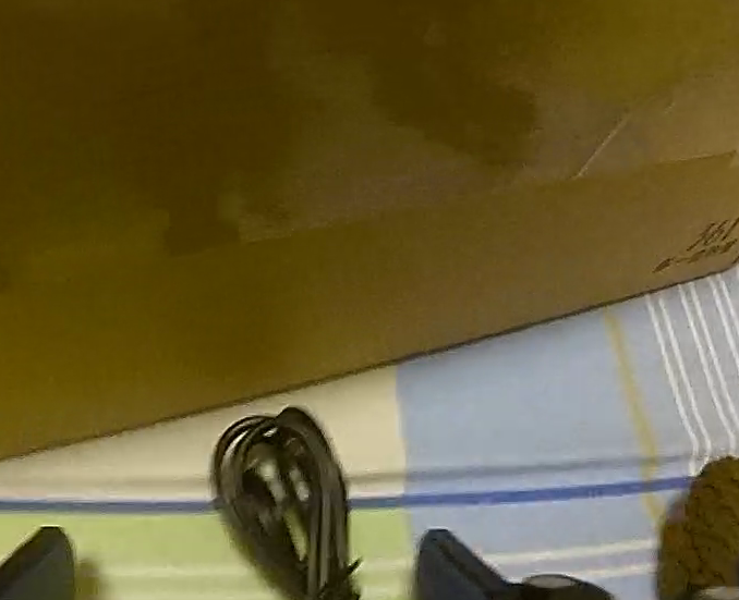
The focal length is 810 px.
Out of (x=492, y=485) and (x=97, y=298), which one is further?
(x=492, y=485)

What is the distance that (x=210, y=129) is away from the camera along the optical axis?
0.355 ft

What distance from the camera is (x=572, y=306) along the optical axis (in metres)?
0.221

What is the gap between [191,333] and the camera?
0.504ft

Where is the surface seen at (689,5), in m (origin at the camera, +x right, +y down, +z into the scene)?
(0.056, -0.050, 0.126)

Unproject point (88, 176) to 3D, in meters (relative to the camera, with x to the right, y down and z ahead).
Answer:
(-0.038, -0.017, 0.106)

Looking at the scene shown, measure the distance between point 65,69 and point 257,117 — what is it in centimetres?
2.9

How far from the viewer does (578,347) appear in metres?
0.226

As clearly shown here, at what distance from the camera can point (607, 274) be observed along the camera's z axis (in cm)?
21.3

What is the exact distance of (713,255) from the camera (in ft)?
0.784

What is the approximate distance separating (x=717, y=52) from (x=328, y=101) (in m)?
0.081

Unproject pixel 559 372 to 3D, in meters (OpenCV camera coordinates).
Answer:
(0.053, 0.020, 0.220)

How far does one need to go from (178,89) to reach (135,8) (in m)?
0.015

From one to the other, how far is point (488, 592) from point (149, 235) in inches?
2.93

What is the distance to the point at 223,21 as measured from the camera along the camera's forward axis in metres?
0.093

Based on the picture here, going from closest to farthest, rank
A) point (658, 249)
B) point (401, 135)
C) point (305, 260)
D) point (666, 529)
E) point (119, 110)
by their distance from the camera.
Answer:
point (119, 110), point (401, 135), point (305, 260), point (666, 529), point (658, 249)

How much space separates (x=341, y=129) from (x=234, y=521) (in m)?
0.088

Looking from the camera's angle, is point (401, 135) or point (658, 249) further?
point (658, 249)

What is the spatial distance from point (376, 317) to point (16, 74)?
10.7 centimetres

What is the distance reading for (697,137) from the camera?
167 mm

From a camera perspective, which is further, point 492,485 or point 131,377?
point 492,485

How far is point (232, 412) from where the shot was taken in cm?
19.3

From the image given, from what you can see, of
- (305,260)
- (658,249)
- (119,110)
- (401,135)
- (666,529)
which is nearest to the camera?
(119,110)
